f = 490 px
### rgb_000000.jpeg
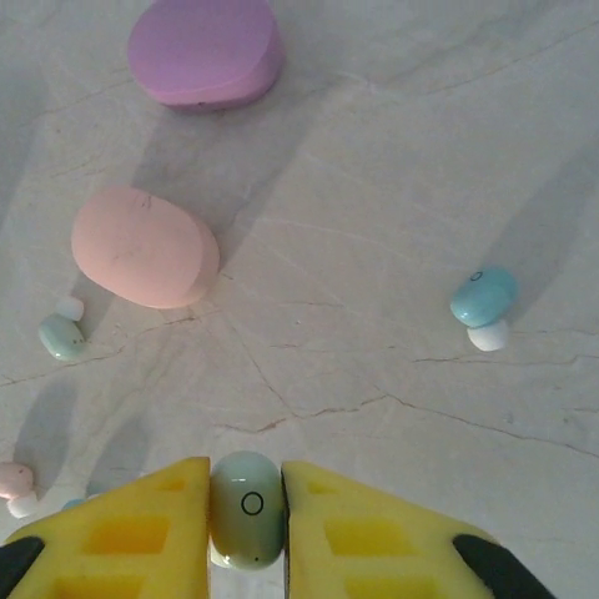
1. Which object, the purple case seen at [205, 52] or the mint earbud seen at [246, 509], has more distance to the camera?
The purple case.
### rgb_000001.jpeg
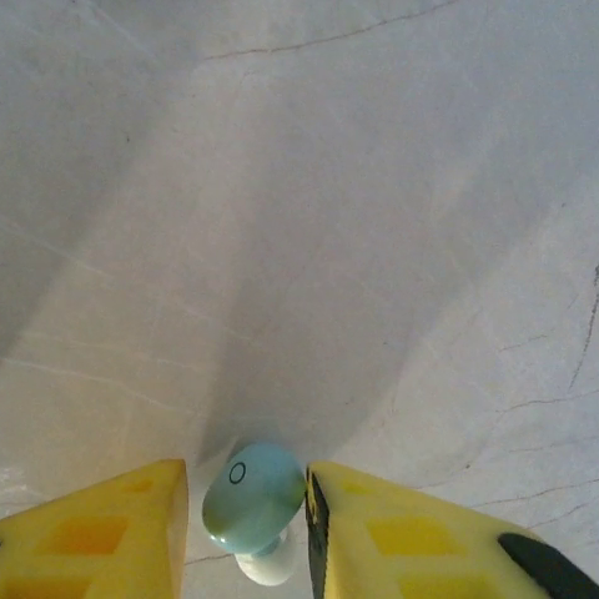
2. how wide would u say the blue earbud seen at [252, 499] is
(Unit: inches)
0.6 inches.
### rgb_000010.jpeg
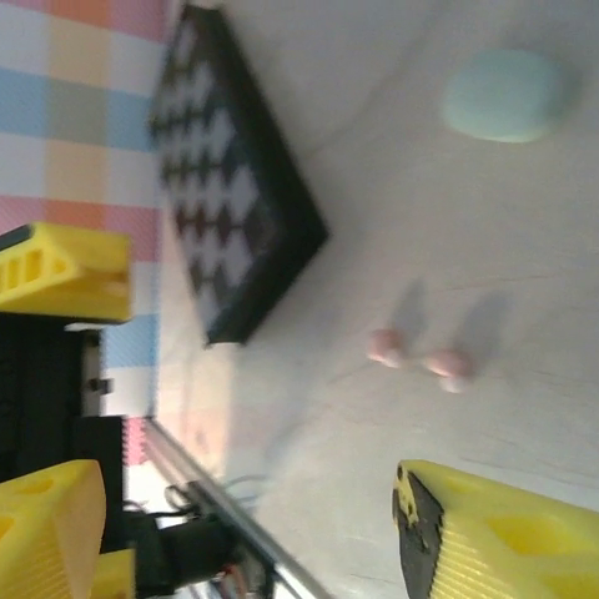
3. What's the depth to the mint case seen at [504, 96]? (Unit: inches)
9.2 inches.
